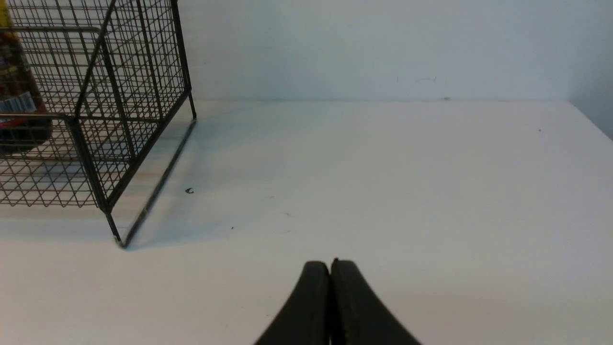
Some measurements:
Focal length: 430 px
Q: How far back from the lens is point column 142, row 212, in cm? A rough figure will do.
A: Approximately 39 cm.
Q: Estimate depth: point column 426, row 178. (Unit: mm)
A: Approximately 423 mm.
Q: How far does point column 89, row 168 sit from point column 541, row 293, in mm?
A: Approximately 335 mm.
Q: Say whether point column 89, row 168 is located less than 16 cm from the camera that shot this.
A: No.
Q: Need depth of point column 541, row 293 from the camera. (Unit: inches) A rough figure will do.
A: Approximately 12 in.
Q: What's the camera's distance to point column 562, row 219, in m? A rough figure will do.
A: Approximately 0.37 m.
